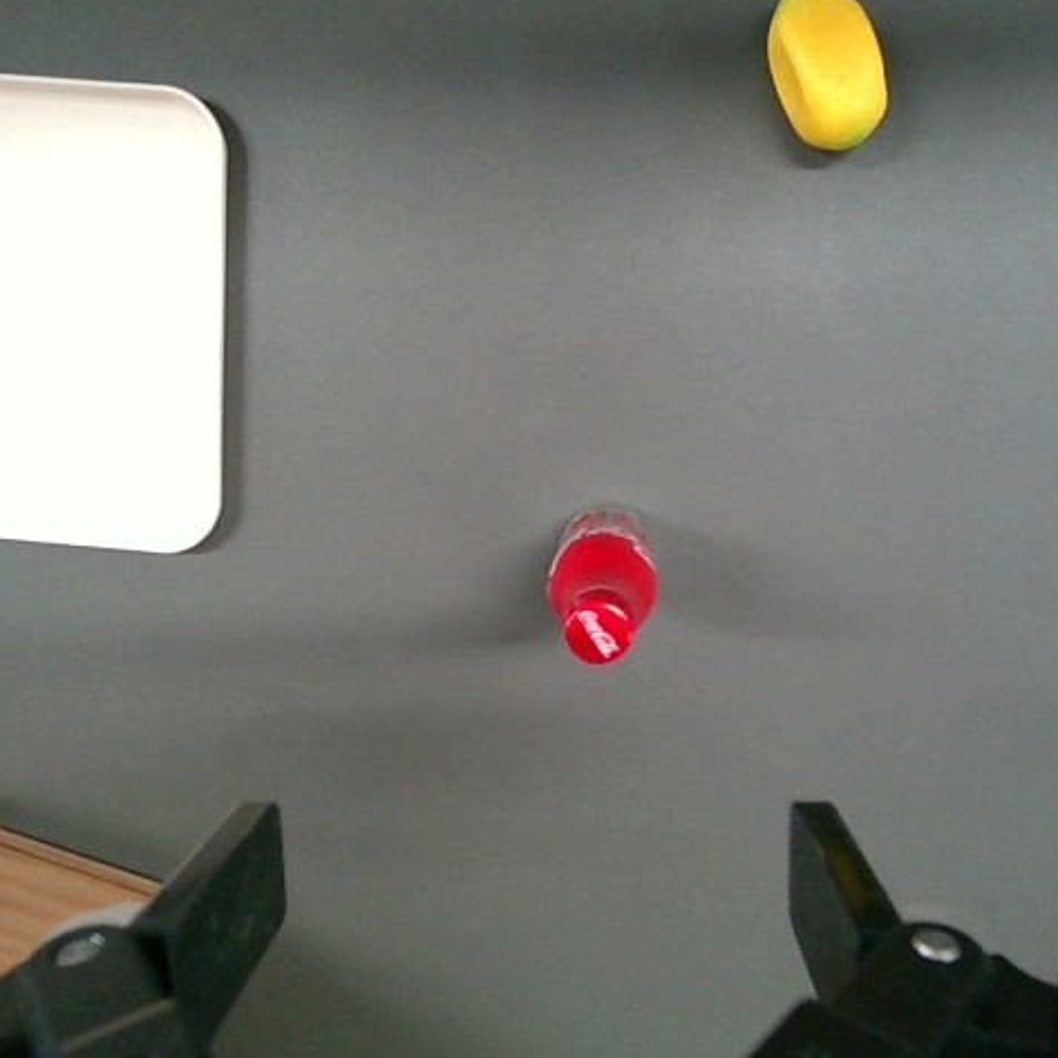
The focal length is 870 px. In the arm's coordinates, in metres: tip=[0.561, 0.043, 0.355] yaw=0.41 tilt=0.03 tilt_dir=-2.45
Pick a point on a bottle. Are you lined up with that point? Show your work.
Bottle: pixel (602, 582)
Spot straight below the gripper: (575, 582)
Offset right in the picture ≈ 0.011 m
Offset up in the picture ≈ 0.001 m
Picture right, in the arm's axes = (cos(yaw), sin(yaw)) = (cos(0.41), sin(0.41)) = (0.917, 0.399)
Picture up, in the arm's axes = (-sin(yaw), cos(yaw)) = (-0.399, 0.917)
Move = offset right × picture right + offset up × picture up = 0.011 × (0.917, 0.399) + 0.001 × (-0.399, 0.917) = (0.010, 0.005) m
New position = tip + move = (0.561, 0.043) + (0.010, 0.005) = (0.571, 0.048) m
Length of the move = √(0.010² + 0.005²) = 0.011 m
Lined up (within 0.02 m)? 0.011 < 0.02, so yes
